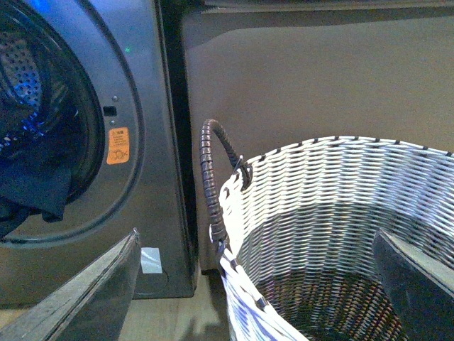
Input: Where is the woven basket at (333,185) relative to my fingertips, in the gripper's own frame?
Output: Right by 0.161 m, down by 0.171 m and forward by 0.306 m
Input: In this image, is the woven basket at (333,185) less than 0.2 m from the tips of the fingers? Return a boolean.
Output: False
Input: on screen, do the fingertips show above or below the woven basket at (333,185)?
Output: Below
